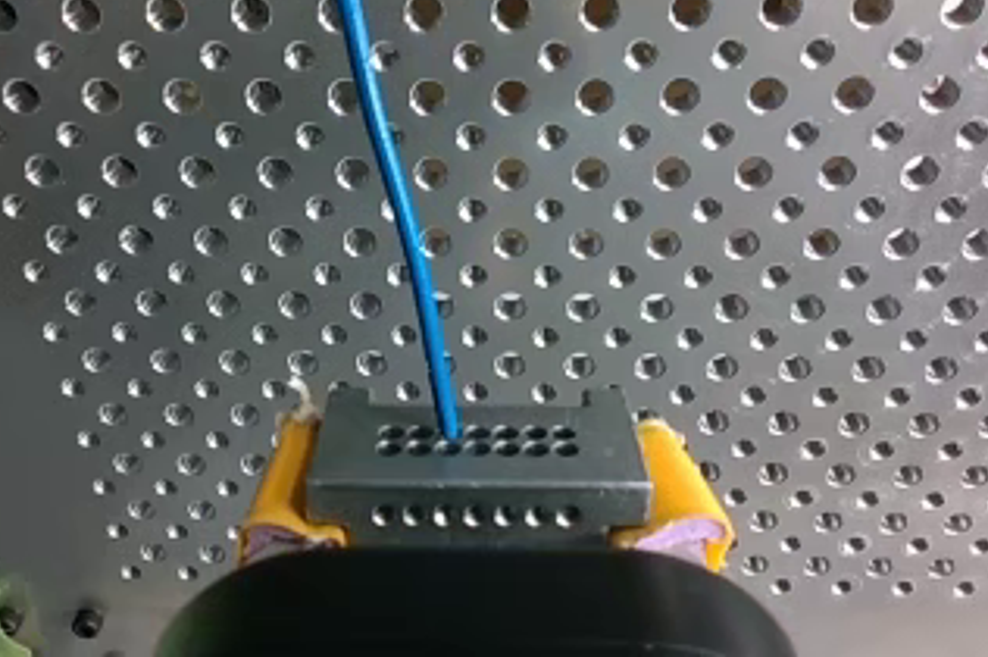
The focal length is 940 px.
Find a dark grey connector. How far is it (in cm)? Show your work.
Pixel: (479, 455)
Opposite edges: (307, 467), (645, 467)
Size in pixels = 645 − 307 = 338 px
True size ≈ 4.1 cm
Depth = focal length × true size ÷ size in pixels = 940 × 4.1 ÷ 338 = 11.4 cm
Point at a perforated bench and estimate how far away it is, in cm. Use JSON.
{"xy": [814, 189], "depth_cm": 23.5}
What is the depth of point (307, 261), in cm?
25.4
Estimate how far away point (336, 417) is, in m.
0.12
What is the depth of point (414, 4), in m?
0.22
